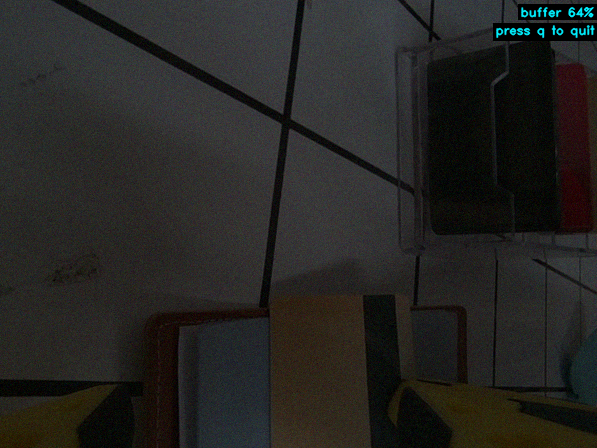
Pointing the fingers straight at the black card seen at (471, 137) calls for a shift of 9.9 centimeters right and 3.5 centimeters up.
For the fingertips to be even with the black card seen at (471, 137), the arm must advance 13.3 centimeters.
